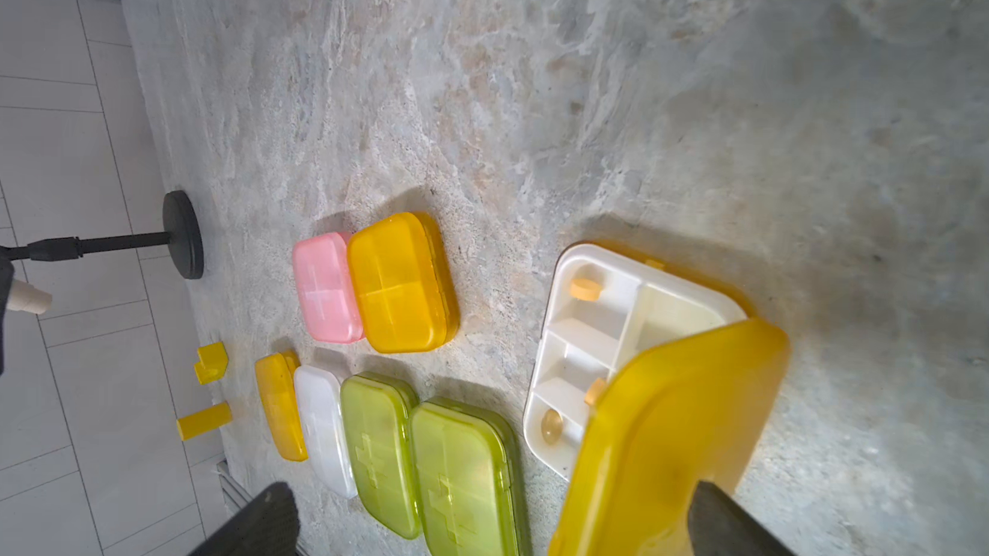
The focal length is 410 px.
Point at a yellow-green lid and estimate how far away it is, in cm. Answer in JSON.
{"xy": [377, 399], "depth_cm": 26.3}
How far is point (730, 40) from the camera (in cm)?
12.1
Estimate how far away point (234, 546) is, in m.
0.071
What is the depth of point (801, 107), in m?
0.113
